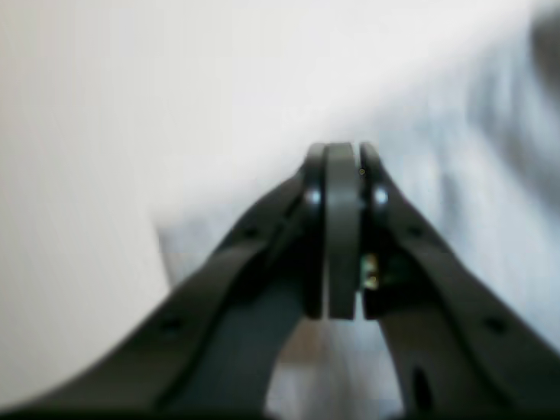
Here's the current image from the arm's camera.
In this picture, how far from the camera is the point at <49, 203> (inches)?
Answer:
approx. 10.3 in
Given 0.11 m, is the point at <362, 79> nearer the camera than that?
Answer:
no
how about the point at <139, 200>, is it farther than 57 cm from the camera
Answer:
no
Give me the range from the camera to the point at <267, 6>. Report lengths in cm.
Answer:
approx. 21.4 cm
